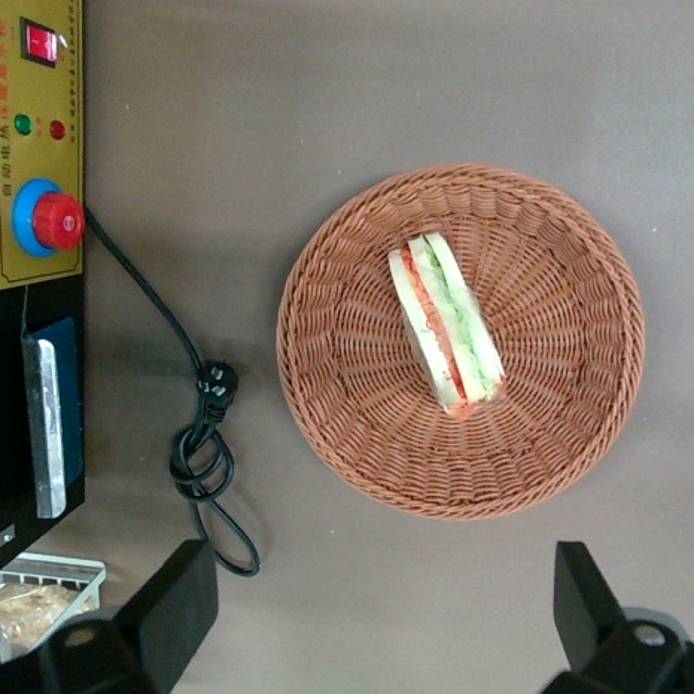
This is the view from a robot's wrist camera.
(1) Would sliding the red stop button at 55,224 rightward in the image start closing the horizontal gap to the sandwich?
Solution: Yes
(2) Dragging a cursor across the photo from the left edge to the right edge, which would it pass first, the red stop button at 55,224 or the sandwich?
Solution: The red stop button
